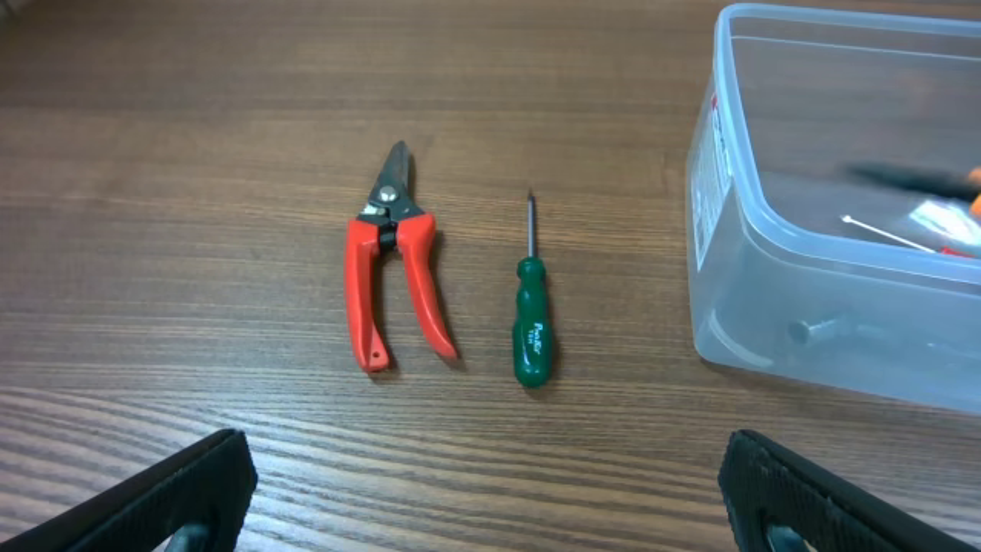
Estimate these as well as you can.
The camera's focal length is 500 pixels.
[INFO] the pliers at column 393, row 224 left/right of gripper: Left
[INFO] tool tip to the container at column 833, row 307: 15.4cm
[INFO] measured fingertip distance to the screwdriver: 14.0cm
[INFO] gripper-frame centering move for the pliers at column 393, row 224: Left: 5.6cm / down: 2.7cm
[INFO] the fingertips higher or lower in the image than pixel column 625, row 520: Higher
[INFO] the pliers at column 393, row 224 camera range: 28.7cm
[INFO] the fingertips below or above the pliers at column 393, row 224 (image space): Below
